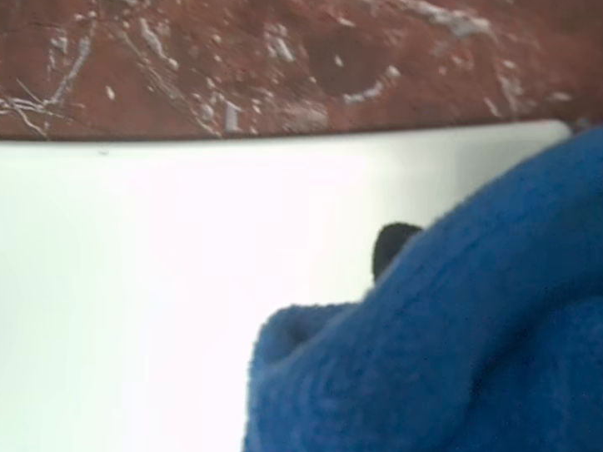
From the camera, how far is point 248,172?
Point 248,172 sits about 162 millimetres away.
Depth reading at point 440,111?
Looks like 127 millimetres.
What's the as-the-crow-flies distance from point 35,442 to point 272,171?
About 165 millimetres.
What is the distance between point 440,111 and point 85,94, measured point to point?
Around 115 millimetres.
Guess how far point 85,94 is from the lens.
About 195 millimetres from the camera.
